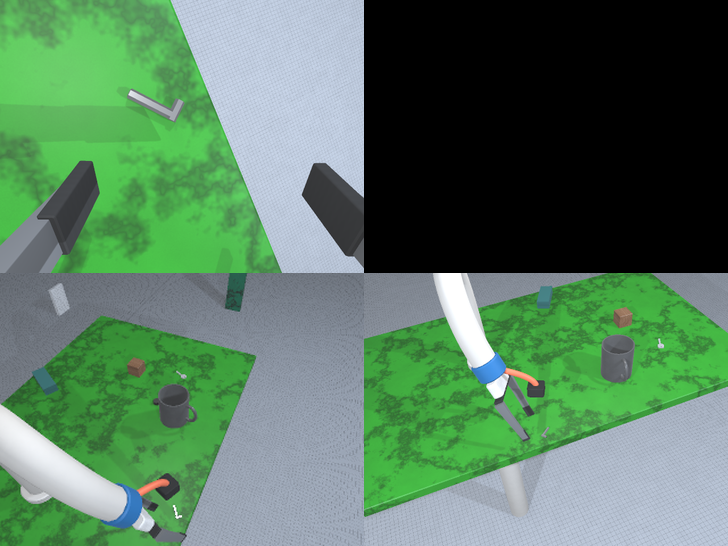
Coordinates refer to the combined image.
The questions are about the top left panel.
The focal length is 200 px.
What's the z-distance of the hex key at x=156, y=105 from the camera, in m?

0.126 m.

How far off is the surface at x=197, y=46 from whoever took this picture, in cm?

108.5 cm.

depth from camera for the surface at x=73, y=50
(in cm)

11.9 cm.

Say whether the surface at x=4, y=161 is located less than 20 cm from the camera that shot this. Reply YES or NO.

YES.

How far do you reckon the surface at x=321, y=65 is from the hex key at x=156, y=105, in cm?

148.0 cm.

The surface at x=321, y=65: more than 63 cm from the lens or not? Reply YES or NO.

YES.

